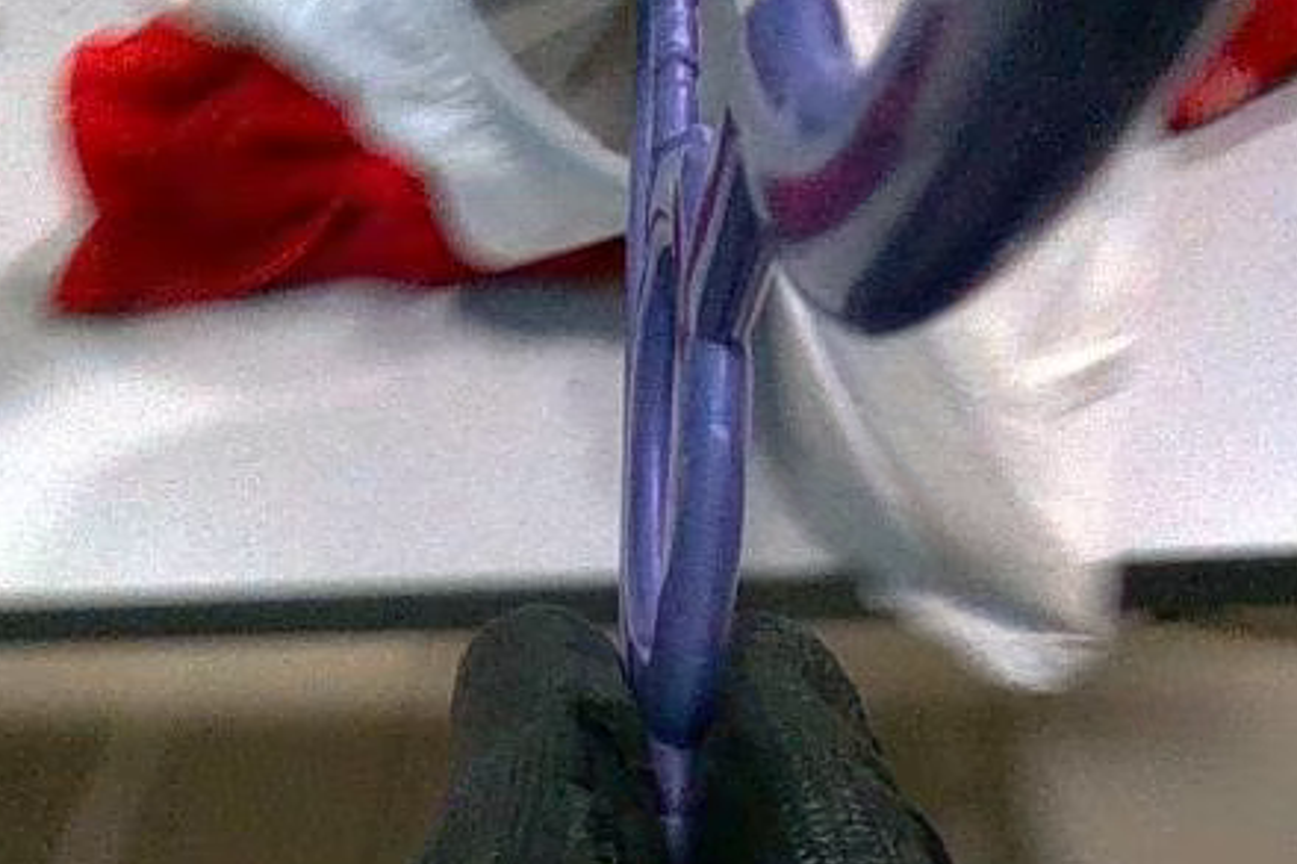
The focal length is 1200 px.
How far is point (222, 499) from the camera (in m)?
0.282
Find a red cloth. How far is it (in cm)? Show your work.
Position in the image: (234, 184)
Edges: (249, 52), (269, 287)
Apparent size = √((269 - 249)² + (287 - 52)²) = 236 px
Real size ≈ 6.2 cm
Distance = focal length × real size / apparent size = 1200 × 6.2 / 236 = 31.5 cm
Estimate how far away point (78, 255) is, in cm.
36.4
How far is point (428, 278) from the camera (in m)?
0.330
